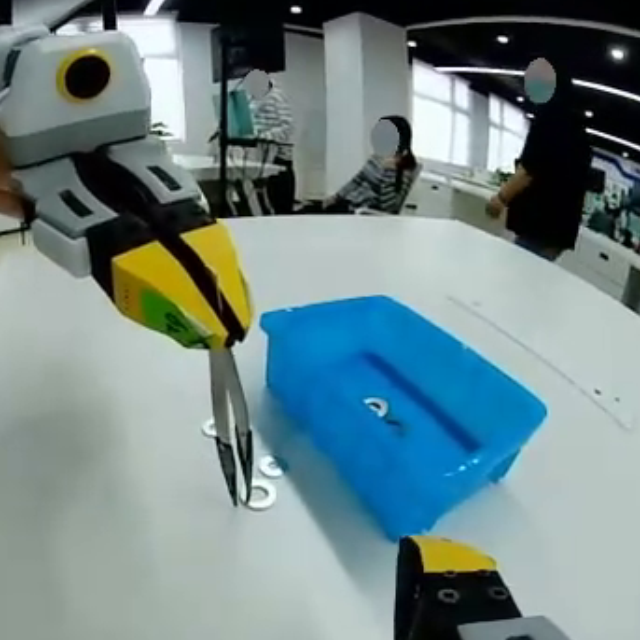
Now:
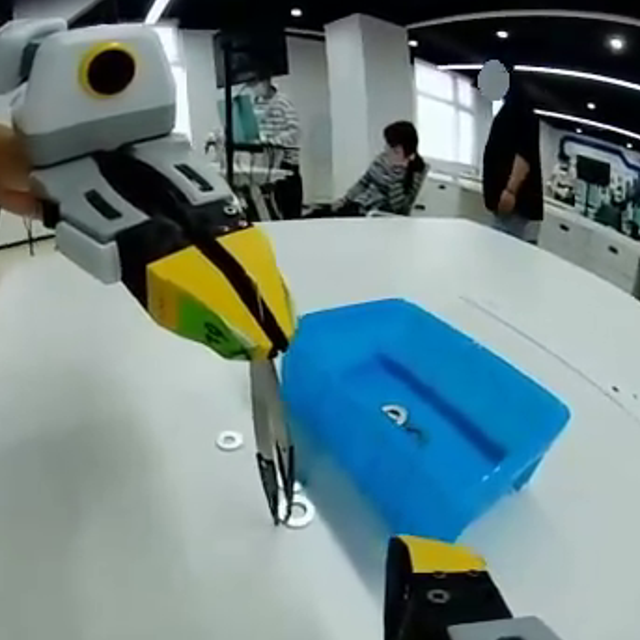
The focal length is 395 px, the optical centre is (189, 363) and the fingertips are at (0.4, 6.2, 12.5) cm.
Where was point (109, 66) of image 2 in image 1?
[85, 72]
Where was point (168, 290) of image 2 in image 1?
[133, 282]
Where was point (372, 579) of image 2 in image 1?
[353, 567]
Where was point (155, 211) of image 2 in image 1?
[124, 209]
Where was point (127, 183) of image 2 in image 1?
[100, 183]
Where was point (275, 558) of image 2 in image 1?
[240, 541]
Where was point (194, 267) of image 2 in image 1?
[157, 261]
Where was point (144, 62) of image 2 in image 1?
[119, 68]
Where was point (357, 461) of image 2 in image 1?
[339, 451]
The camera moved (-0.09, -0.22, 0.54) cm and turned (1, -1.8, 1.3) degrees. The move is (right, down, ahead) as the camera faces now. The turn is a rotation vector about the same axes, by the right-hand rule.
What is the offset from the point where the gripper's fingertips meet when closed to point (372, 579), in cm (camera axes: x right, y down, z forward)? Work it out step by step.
In image 1: (353, 567)
Lens distortion: too large to triangulate
Depth by eye ≈ 14.6 cm
Right of the camera ≈ 8.3 cm
Down from the camera ≈ 9.8 cm
From the fingertips = (right, down, depth) − fingertips = (8.3, 9.8, 14.6) − (0.4, 6.2, 12.5) = (7.9, 3.6, 2.1) cm
Would the fingertips close on that exact spot? no
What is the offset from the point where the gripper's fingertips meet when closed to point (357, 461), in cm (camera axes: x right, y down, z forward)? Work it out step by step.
In image 1: (339, 451)
Lens distortion: too large to triangulate
Depth by eye ≈ 19.1 cm
Right of the camera ≈ 8.9 cm
Down from the camera ≈ 5.2 cm
From the fingertips = (right, down, depth) − fingertips = (8.9, 5.2, 19.1) − (0.4, 6.2, 12.5) = (8.5, -1.0, 6.6) cm
Would the fingertips close on that exact spot? no
